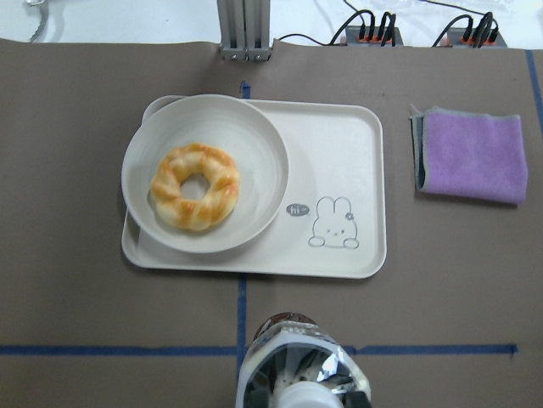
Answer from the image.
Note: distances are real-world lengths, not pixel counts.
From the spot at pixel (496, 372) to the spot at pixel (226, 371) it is 30 centimetres.
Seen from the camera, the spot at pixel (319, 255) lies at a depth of 46 centimetres.
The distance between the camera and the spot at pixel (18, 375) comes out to 42 centimetres.
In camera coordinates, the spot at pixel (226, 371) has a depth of 42 centimetres.
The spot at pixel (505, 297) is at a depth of 45 centimetres.
